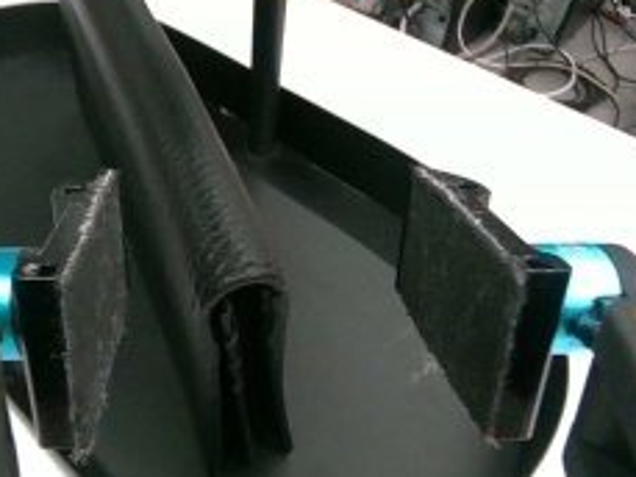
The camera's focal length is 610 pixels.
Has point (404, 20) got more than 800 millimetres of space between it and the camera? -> Yes.
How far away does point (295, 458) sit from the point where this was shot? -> 176 millimetres.
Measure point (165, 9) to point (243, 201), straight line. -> 270 millimetres.
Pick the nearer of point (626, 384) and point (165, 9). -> Point (626, 384).
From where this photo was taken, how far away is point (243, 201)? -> 113 millimetres.
